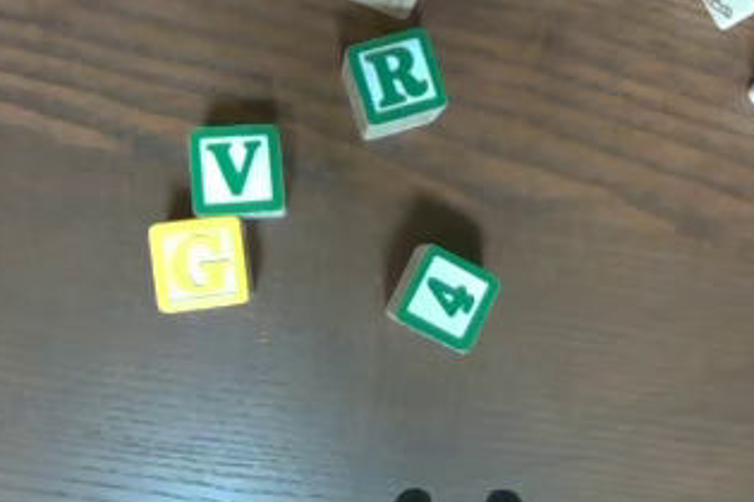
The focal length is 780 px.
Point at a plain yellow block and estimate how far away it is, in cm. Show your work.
Location: (197, 245)
Endpoints: (155, 269), (245, 259)
Span in the image = sqrt((245 - 155)^2 + (269 - 259)^2) = 91 px
Actual span ≈ 3.0 cm
Distance from the camera = focal length * actual span / span in the image = 780 * 3.0 / 91 = 25.7 cm
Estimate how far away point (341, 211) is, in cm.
30.3
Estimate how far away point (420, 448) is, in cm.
30.8
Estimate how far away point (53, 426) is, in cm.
28.3
